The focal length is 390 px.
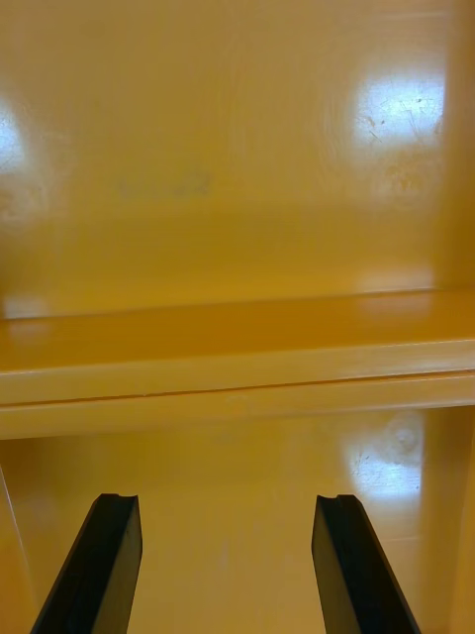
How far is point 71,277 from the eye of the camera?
21.2 cm

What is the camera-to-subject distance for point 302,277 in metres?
0.216

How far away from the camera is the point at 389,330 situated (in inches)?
6.87

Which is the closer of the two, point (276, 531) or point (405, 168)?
point (405, 168)

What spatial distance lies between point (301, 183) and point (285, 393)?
109 mm

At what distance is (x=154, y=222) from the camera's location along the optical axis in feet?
0.672

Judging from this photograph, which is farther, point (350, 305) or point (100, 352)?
point (350, 305)

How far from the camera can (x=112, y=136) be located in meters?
0.192

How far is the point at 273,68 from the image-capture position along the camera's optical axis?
18.7cm

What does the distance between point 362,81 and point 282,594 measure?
0.332 meters

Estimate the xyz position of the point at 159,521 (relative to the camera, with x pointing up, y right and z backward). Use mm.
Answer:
(-137, -46, -260)

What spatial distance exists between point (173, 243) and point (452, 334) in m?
0.140

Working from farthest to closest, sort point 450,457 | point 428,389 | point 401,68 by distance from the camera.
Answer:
point 450,457 > point 401,68 > point 428,389

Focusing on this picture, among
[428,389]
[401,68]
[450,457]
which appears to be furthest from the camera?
[450,457]

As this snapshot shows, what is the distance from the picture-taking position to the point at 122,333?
0.623 ft

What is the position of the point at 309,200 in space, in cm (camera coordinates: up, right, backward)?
(6.1, 4.2, -20.5)

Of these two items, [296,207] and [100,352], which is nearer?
[100,352]

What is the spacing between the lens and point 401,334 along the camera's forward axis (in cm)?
16.9

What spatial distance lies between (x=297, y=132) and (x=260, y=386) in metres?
0.128

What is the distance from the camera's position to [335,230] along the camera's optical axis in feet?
0.687

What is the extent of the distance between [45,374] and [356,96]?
194mm

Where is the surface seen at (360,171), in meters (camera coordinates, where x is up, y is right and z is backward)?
(0.075, 0.068, -0.202)

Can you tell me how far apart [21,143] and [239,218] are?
115 mm
